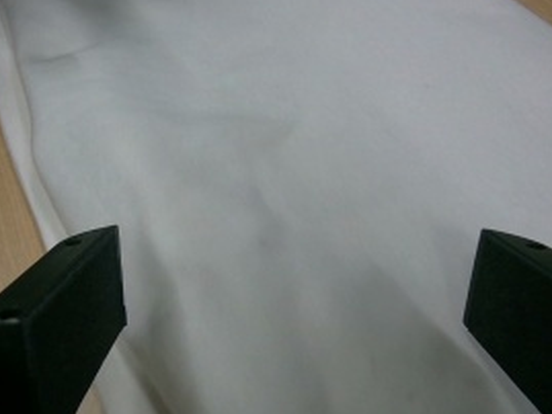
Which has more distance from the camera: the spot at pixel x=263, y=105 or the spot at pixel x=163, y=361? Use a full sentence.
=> Of the spot at pixel x=163, y=361 and the spot at pixel x=263, y=105, the more distant from the viewpoint is the spot at pixel x=263, y=105.
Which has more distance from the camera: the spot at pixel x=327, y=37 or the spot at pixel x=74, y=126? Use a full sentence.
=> Of the spot at pixel x=74, y=126 and the spot at pixel x=327, y=37, the more distant from the viewpoint is the spot at pixel x=327, y=37.
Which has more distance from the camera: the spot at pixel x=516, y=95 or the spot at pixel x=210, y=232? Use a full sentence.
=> Of the spot at pixel x=210, y=232 and the spot at pixel x=516, y=95, the more distant from the viewpoint is the spot at pixel x=516, y=95.
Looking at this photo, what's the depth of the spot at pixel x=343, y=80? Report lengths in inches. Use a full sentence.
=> The distance between the lens and the spot at pixel x=343, y=80 is 6.7 inches.
